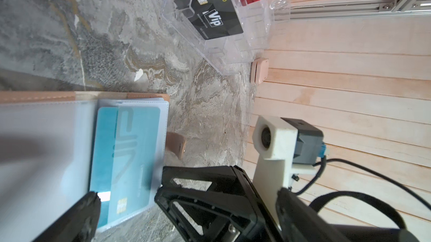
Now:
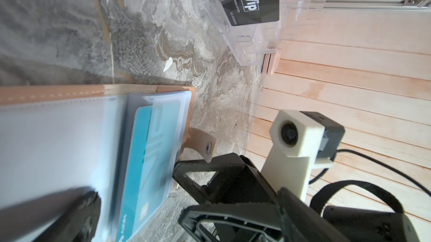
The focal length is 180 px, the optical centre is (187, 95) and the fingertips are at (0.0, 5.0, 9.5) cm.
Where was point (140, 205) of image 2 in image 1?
[116, 197]
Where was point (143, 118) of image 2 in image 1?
[108, 116]
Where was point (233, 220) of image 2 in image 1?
[202, 203]
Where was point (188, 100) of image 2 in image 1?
[163, 106]
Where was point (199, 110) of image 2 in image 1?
[178, 117]
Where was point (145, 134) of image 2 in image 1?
[113, 131]
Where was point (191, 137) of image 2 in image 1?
[167, 140]
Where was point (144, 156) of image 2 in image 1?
[113, 151]
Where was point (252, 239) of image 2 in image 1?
[223, 228]
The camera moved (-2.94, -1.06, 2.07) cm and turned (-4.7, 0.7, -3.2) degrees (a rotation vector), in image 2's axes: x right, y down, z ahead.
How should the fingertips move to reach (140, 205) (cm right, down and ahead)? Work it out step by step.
Match in image 1: (116, 197)
Lens distortion: small
With the camera's turn undone = (116, 197) rotated by (4.7, -0.7, 3.2) degrees = (111, 175)
Parallax in y = 175 - 205 = -30 px
Pixels from centre = 175 - 95 = 80 px
Depth = (focal length * move down - pixels from centre * move ahead) / parallax = (180 * (-1.06) - 80 * 2.07) / (-30) = (-190.8 - 165.6) / (-30) = -356.4 / (-30) = 11.9 cm
Right of the camera ~ -3.1 cm
Down from the camera ~ 6.8 cm
From the fingertips = (right, down, depth) - fingertips = (-3.1, 6.8, 11.9) - (0.0, 5.0, 9.5) = (-3.1, 1.8, 2.4) cm
Between the fingers? no
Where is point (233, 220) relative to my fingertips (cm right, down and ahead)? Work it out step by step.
Match in image 1: (202, 203)
Lens distortion: small
With the camera's turn undone = (202, 203) rotated by (4.7, -0.7, 3.2) degrees = (194, 184)
Parallax in x = 194 - 233 = -39 px
Pixels from centre = 194 - 187 = 7 px
Depth = (focal length * move right - pixels from centre * move ahead) / parallax = (180 * (-2.94) - 7 * 2.07) / (-39) = (-529.2 - 14.49) / (-39) = -543.69 / (-39) = 13.9 cm
Right of the camera ~ 3.6 cm
Down from the camera ~ 9.0 cm
From the fingertips = (right, down, depth) - fingertips = (3.6, 9.0, 13.9) - (0.0, 5.0, 9.5) = (3.6, 4.0, 4.4) cm
Between the fingers? no
